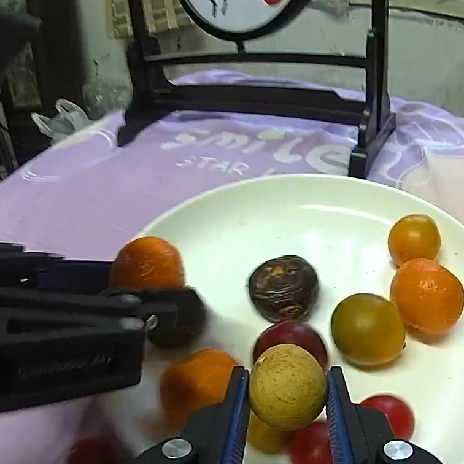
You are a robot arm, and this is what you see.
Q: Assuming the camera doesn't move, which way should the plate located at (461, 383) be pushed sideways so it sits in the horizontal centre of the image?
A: Left.
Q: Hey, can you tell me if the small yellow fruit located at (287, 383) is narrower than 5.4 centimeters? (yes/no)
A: Yes.
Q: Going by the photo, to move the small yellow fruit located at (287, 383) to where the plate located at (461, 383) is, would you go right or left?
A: Right.
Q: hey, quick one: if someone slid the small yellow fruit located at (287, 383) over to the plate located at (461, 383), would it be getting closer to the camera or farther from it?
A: Farther.
